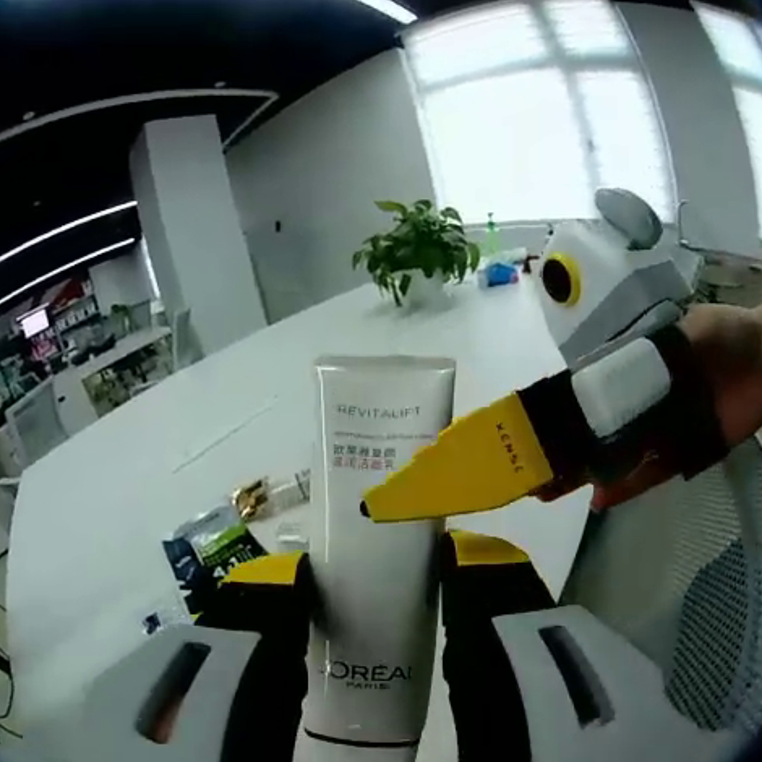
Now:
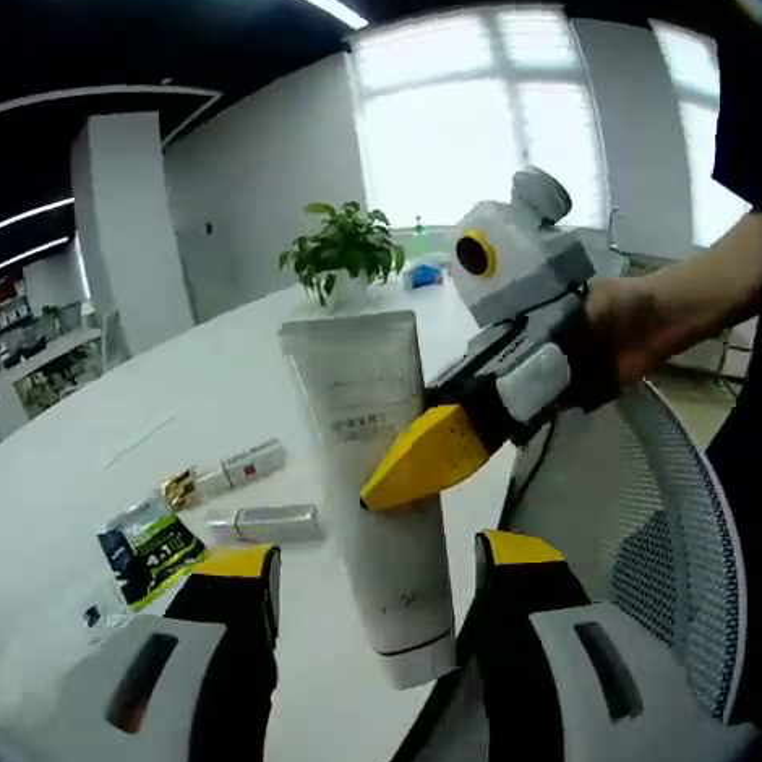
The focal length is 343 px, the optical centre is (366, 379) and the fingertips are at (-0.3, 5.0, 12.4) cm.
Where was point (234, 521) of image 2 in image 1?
[306, 537]
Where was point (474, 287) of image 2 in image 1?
[557, 315]
